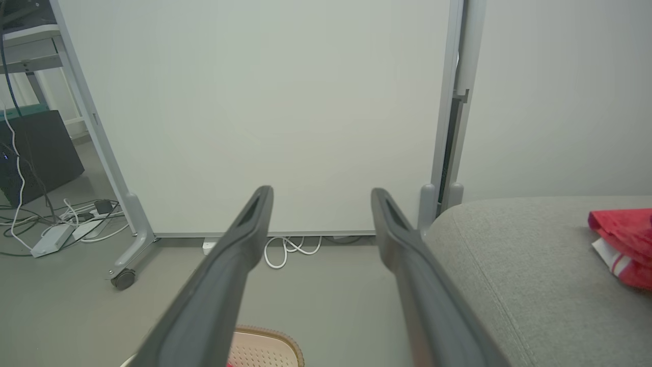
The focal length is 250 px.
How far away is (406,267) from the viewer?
2.88 inches

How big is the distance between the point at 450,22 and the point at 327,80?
305 mm

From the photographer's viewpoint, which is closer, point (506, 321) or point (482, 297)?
point (506, 321)

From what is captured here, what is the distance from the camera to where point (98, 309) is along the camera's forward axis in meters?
0.69

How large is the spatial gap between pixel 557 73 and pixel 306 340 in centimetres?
87.7

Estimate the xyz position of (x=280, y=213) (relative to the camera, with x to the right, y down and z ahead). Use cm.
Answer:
(-14.1, 10.1, 80.6)

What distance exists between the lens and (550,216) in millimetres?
354

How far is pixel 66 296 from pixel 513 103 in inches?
55.58

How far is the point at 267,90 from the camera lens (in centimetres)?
64.3

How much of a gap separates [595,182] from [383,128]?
64.6cm

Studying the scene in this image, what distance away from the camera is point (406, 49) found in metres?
0.58

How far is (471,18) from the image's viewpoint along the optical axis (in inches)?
21.27

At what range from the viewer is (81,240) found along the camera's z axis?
3.308 feet

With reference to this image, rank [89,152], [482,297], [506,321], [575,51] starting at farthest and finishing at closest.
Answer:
[89,152]
[575,51]
[482,297]
[506,321]

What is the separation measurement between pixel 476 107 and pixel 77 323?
1223 millimetres

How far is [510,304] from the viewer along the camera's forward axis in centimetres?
25.7

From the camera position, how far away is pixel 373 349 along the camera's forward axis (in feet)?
1.81

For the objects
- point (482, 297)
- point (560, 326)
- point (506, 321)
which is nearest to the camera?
point (560, 326)

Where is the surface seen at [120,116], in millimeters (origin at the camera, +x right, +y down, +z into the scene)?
(-589, -189, 703)

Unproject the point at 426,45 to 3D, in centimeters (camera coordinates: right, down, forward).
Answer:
(23.8, -31.8, 57.0)

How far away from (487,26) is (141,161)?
1.00m

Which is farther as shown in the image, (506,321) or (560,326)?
(506,321)

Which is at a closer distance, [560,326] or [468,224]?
[560,326]
